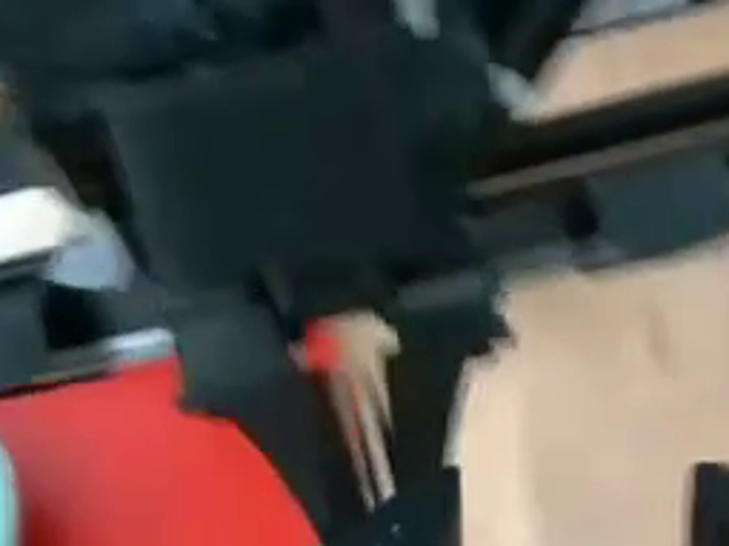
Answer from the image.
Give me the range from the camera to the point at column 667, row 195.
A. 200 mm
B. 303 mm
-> A
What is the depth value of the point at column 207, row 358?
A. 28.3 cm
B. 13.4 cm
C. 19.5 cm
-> C
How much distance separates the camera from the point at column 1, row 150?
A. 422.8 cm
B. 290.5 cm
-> B
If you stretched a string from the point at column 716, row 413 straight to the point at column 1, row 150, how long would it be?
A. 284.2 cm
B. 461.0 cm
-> A
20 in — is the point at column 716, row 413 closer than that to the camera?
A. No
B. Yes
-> B
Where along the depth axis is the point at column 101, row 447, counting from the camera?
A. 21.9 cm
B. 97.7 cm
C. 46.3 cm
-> C
